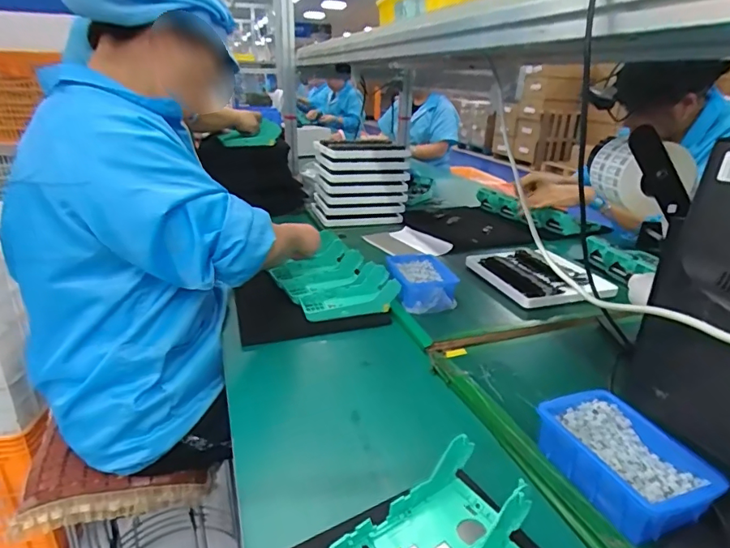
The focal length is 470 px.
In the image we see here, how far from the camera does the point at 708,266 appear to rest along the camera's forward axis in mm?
433

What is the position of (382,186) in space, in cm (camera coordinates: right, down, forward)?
(4.7, -23.4, 127.1)

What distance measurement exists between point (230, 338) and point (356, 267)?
27.8 centimetres

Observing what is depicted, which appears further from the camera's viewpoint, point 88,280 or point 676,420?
point 88,280

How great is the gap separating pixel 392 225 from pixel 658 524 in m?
1.001

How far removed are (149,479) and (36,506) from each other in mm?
159

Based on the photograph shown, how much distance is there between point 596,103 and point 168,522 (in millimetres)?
1492

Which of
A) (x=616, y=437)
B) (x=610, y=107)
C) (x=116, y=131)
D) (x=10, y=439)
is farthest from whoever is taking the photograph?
(x=610, y=107)

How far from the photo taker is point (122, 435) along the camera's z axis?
2.271 ft

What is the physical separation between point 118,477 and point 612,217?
1216 mm

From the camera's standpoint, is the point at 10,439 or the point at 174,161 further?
the point at 10,439

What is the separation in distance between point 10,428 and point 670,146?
1.293 m

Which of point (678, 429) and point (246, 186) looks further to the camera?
point (246, 186)

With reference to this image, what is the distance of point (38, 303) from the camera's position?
664 mm

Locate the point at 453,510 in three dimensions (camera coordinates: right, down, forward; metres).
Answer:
(0.084, 0.224, 0.448)

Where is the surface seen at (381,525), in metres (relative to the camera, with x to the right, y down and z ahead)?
(0.015, 0.229, 0.431)

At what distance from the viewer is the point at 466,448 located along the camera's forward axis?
47.5cm

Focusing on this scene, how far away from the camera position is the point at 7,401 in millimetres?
991

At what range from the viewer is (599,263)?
1.030 metres

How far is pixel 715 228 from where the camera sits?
43.2 centimetres

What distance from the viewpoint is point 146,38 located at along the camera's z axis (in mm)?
681

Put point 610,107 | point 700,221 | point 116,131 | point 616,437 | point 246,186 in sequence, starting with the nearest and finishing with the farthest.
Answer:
point 700,221
point 616,437
point 116,131
point 610,107
point 246,186

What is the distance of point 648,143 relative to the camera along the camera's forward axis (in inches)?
22.13
